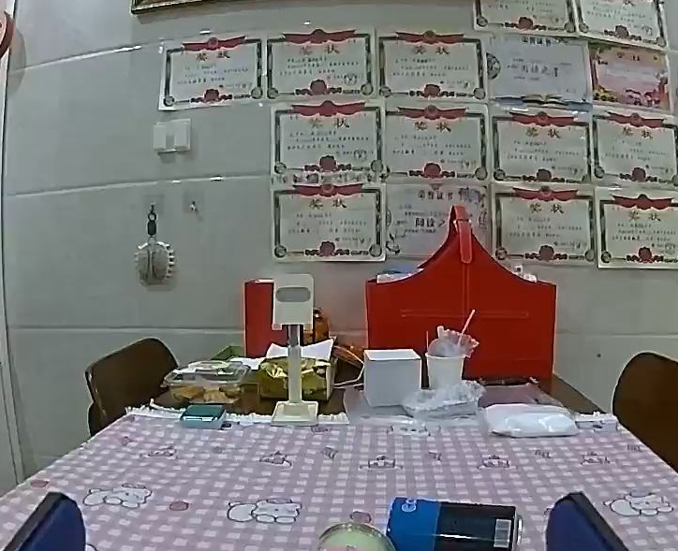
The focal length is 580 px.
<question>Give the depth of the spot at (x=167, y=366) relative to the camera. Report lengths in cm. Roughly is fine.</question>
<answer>Seen from the camera, the spot at (x=167, y=366) lies at a depth of 127cm.</answer>
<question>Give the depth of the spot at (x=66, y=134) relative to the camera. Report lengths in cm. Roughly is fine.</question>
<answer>Seen from the camera, the spot at (x=66, y=134) lies at a depth of 147cm.</answer>
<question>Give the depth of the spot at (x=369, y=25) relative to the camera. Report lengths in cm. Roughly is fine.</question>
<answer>Seen from the camera, the spot at (x=369, y=25) lies at a depth of 139cm.</answer>
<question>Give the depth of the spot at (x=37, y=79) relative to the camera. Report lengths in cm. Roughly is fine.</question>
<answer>Seen from the camera, the spot at (x=37, y=79) lies at a depth of 147cm.</answer>
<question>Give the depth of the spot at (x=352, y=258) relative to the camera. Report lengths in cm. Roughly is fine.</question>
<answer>Seen from the camera, the spot at (x=352, y=258) lies at a depth of 142cm.</answer>
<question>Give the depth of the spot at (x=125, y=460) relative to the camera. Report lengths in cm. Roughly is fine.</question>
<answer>Seen from the camera, the spot at (x=125, y=460) lies at a depth of 71cm.</answer>
